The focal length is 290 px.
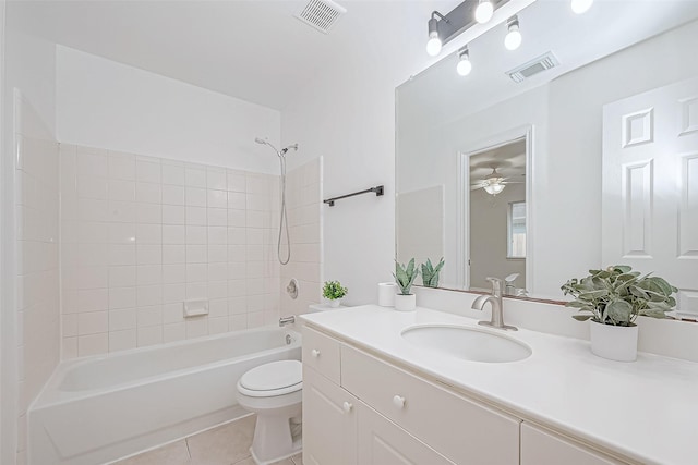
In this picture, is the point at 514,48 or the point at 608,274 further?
the point at 514,48

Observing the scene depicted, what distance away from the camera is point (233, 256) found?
253 cm

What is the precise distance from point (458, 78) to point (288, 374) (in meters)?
1.80

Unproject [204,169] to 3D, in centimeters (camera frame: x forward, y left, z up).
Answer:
(241, 121, 53)

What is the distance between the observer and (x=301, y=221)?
2.45 meters

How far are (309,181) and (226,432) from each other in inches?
71.4

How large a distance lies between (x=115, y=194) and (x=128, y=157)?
0.29 metres

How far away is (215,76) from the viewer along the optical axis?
2258mm

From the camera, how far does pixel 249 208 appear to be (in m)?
2.63

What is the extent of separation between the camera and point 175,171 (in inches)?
89.9

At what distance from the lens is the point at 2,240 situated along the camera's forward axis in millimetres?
1174

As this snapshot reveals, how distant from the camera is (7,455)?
1165 millimetres

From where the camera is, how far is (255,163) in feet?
8.78

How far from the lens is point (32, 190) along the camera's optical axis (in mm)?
1471

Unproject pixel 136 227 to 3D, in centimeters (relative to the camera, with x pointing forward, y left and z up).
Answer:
(213, 157, 4)

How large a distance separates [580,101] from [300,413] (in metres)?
1.91

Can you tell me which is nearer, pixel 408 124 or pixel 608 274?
pixel 608 274

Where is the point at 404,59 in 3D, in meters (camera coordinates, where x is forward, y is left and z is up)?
(1.57, -0.30, 0.94)

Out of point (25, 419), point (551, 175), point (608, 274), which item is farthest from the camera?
point (25, 419)

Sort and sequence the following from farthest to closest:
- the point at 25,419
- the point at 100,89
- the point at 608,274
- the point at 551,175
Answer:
the point at 100,89 → the point at 25,419 → the point at 551,175 → the point at 608,274

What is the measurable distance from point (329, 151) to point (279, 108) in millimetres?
1022

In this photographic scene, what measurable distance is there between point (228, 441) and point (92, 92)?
8.12 feet
